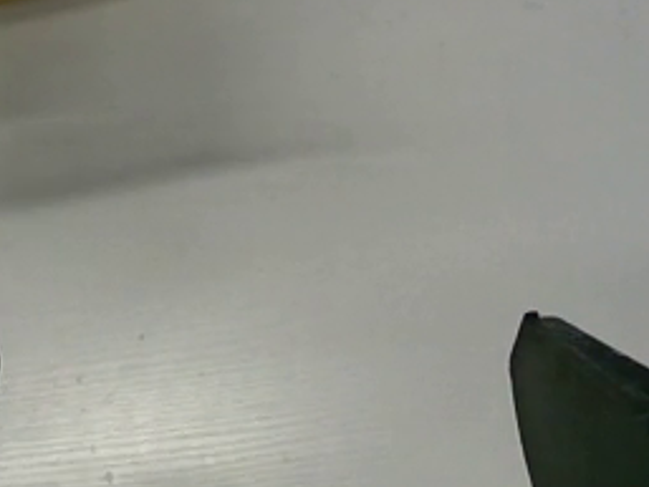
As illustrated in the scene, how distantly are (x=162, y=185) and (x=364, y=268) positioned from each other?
117mm

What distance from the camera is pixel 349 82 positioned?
52.1 cm

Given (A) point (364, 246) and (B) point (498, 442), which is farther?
(A) point (364, 246)

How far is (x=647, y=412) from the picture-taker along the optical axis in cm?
10.3

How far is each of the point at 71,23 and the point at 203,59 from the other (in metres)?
0.090

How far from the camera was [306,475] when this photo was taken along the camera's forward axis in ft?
1.407

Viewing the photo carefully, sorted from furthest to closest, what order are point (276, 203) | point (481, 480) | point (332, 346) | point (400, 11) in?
point (400, 11)
point (276, 203)
point (332, 346)
point (481, 480)

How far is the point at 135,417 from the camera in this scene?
1.484ft

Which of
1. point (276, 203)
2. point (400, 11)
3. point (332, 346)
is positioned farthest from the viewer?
point (400, 11)

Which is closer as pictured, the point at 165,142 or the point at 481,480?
the point at 481,480

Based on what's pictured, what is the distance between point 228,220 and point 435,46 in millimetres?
143

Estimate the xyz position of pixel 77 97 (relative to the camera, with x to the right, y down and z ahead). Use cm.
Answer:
(-13.9, -8.2, 54.6)

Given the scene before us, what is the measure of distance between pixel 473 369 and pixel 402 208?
0.286ft

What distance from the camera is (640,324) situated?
1.436 ft

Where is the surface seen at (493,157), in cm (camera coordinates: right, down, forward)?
(8.1, -4.2, 48.7)

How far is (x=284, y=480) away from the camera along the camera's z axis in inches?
16.92

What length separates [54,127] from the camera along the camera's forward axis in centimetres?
53.7

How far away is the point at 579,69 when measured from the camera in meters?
0.502

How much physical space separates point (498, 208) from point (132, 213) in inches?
7.15

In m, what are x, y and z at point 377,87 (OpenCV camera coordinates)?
(0.027, -0.081, 0.516)

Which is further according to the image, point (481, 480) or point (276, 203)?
point (276, 203)

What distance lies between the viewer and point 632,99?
0.490 metres

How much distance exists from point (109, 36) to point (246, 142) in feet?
0.387
